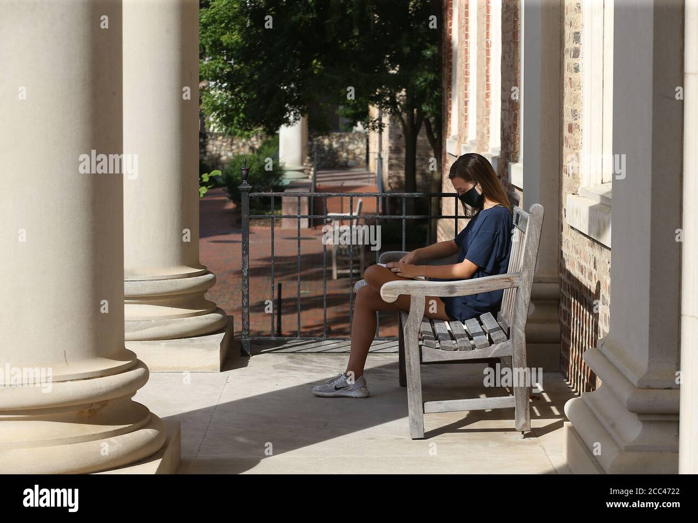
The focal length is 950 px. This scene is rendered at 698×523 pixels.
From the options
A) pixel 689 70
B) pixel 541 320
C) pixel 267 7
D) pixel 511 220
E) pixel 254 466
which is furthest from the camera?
pixel 267 7

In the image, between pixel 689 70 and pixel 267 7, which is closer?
pixel 689 70

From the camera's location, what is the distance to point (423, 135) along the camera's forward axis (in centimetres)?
2434

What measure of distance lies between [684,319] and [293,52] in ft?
34.7

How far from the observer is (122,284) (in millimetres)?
3789

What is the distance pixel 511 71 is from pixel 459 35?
431cm

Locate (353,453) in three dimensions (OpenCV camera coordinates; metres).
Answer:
(0.02, 0.91, 4.51)

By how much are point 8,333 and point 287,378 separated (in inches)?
111

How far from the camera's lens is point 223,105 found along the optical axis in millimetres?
15982

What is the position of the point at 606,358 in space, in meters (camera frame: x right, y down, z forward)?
(1.06, 0.40, 3.93)

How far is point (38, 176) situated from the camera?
334 centimetres

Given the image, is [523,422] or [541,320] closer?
[523,422]

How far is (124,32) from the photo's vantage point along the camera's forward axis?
20.0 feet

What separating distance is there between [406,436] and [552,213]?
2.23 meters

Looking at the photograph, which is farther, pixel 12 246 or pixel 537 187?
pixel 537 187

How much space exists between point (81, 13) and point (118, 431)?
1553 mm

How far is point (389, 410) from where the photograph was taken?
534 cm

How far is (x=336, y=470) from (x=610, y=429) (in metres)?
1.26

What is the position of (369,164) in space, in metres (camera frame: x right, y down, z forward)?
(0.85, -3.96, 39.06)

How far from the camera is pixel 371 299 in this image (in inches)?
216

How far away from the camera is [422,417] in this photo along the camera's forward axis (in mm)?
4722

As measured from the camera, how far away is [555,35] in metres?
6.18

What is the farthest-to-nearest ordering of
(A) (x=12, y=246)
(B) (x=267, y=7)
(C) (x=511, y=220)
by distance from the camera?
(B) (x=267, y=7), (C) (x=511, y=220), (A) (x=12, y=246)
